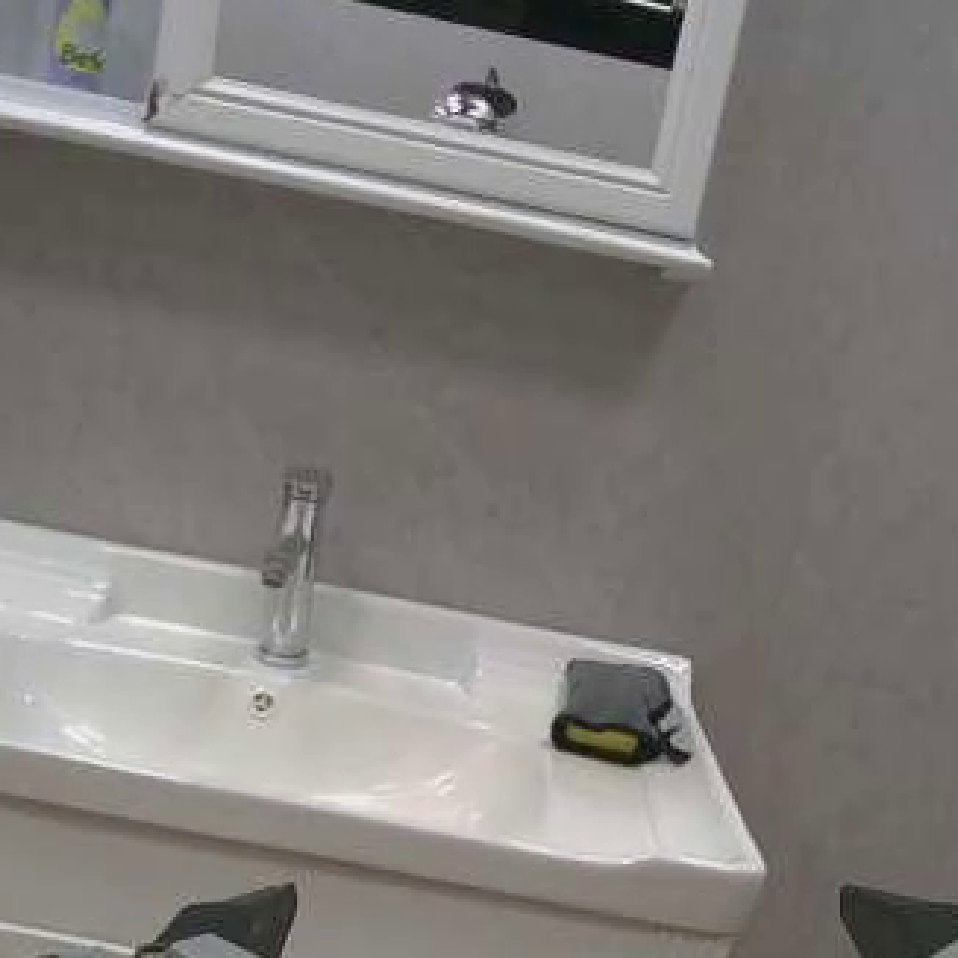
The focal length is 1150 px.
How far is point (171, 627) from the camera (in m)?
1.136
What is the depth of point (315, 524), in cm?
106.4
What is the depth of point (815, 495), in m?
1.137
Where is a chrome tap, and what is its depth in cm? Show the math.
Location: (289, 562)
Edge pixels: (277, 665), (304, 467)
Span in the image = √((304 − 277)² + (665 − 467)²) = 200 px
True span ≈ 19.3 cm
Distance from the camera = focal length × true span / span in the image = 1150 × 19.3 / 200 = 111.0 cm
